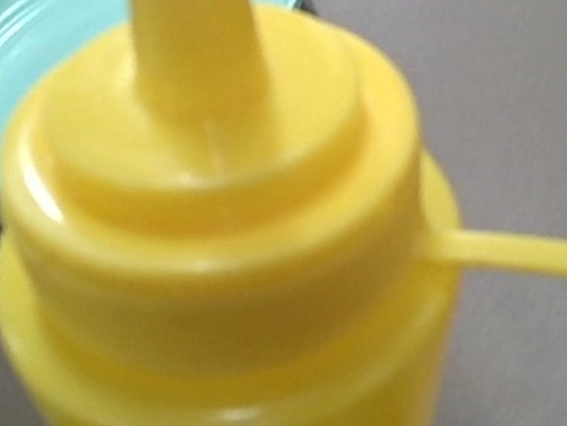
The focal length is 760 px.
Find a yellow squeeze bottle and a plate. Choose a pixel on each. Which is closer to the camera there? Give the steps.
Yellow squeeze bottle: at (224, 311), depth ~ 6.3 cm
Plate: at (28, 12), depth ~ 38.4 cm
Comparison: 6.3 < 38.4
Closer: yellow squeeze bottle
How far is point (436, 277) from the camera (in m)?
0.08
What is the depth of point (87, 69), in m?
0.07
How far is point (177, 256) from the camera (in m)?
0.06
